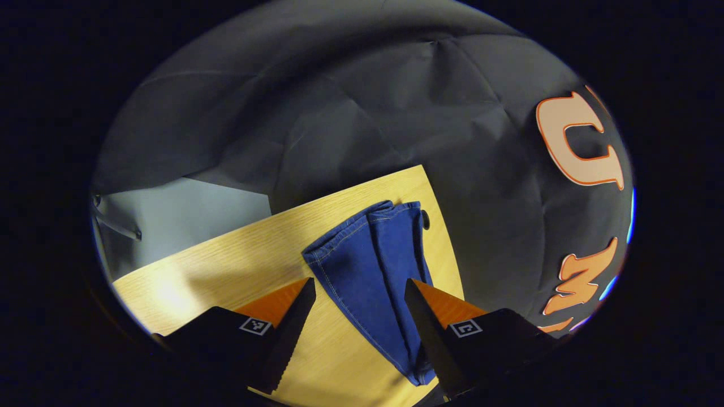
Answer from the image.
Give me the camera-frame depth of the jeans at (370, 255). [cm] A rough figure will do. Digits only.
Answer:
25
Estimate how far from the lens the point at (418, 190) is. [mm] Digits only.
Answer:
476
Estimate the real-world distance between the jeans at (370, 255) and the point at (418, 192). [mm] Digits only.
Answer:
296
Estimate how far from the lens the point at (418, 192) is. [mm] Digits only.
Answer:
474
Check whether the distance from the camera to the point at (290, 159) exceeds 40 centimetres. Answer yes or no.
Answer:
yes
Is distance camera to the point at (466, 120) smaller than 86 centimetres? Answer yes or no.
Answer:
yes
